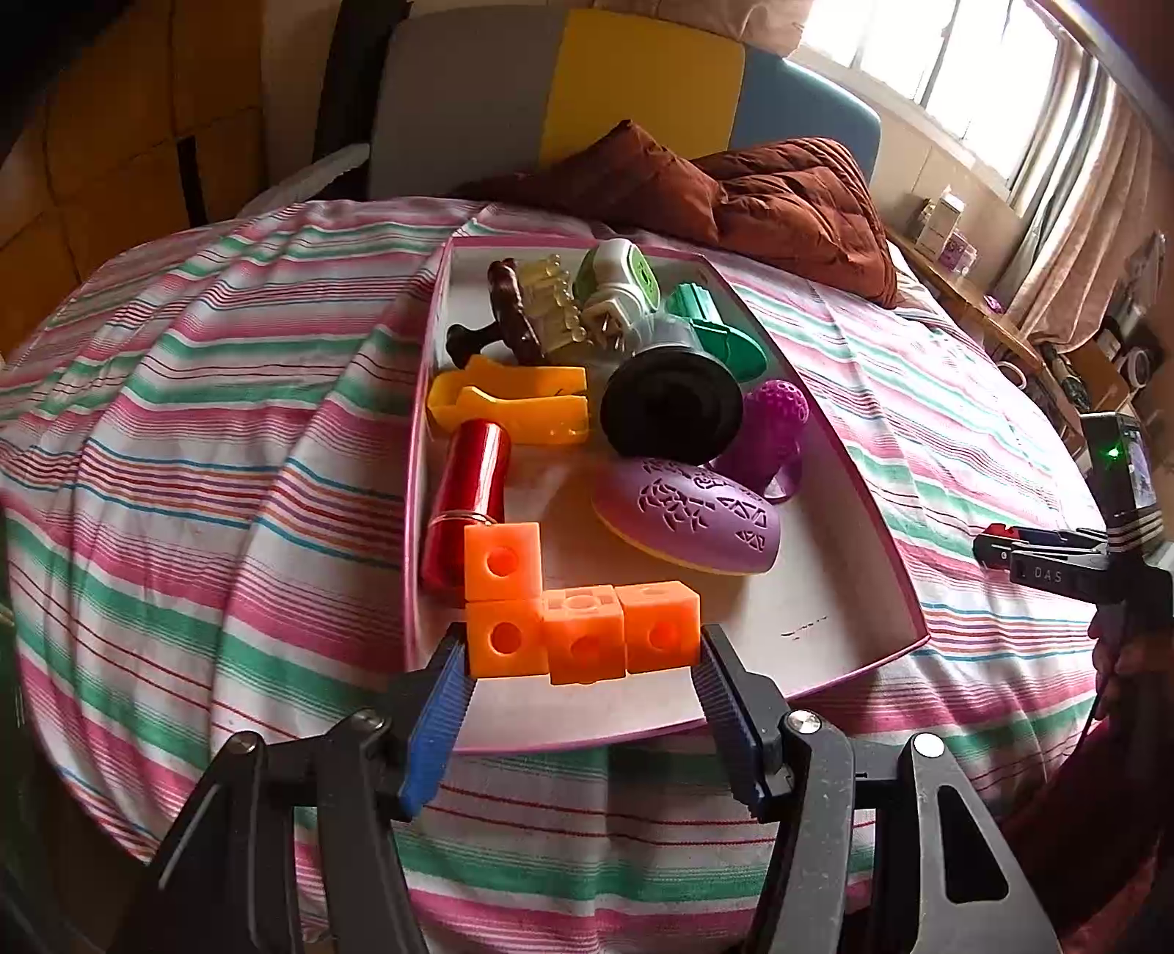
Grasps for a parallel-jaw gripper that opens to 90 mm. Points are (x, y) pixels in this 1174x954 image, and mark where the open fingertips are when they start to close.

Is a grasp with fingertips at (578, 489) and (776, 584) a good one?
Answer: Yes

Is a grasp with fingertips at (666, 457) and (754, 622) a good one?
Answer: No

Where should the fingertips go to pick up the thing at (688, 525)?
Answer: [[577, 493], [777, 566]]

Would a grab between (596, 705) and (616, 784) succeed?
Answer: Yes

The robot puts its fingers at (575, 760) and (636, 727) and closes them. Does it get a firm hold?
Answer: No

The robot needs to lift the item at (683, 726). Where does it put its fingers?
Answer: [[575, 710], [587, 786]]

